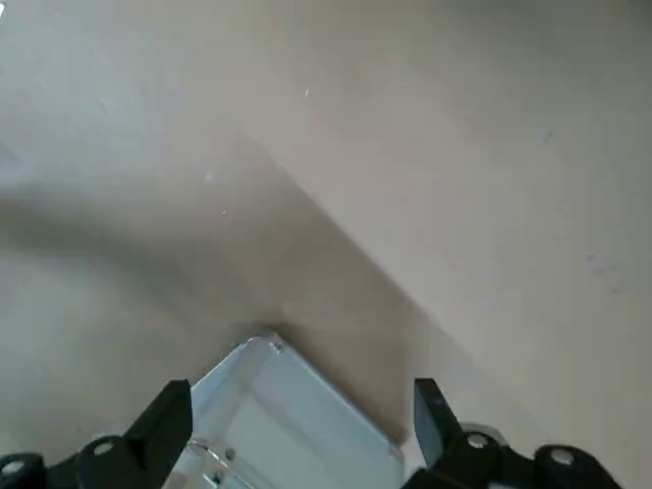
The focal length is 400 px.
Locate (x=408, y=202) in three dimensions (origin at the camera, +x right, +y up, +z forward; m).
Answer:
(0.051, 0.028, 0.252)

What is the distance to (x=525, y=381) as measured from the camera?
0.279 meters

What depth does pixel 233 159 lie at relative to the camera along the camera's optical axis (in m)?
0.263

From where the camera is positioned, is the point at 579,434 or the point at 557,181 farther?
the point at 579,434

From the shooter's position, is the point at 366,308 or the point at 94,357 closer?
the point at 366,308

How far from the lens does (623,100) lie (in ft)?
0.698

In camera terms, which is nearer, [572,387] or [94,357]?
[572,387]

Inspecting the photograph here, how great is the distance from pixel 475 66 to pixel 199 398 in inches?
10.08

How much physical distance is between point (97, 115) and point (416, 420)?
0.908ft

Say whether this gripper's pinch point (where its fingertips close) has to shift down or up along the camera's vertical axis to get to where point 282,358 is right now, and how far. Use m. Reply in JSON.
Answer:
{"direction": "down", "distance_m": 0.024}

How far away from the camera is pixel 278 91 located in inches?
9.58

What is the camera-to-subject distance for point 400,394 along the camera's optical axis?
301mm

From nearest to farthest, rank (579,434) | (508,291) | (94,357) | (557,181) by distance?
(557,181), (508,291), (579,434), (94,357)

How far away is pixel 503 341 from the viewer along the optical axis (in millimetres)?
272

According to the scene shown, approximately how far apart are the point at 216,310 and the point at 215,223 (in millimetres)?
71

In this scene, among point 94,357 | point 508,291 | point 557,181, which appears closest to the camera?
point 557,181

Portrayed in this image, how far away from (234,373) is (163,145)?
0.160 m

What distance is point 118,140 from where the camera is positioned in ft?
0.898

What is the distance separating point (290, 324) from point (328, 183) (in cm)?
11.1

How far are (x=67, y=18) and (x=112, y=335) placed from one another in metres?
0.238

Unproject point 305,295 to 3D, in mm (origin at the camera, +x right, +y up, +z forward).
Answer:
(-16, -36, 288)

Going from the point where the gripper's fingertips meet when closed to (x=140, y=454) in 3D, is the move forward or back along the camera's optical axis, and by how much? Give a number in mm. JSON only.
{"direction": "back", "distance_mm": 50}

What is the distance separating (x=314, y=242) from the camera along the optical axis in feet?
0.895

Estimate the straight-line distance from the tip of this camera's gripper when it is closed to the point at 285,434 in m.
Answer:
0.095

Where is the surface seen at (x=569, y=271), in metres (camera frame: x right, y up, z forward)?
(0.154, -0.016, 0.248)

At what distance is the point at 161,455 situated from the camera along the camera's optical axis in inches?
4.52

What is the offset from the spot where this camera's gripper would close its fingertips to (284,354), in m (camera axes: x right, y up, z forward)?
(-0.022, -0.022, 0.126)
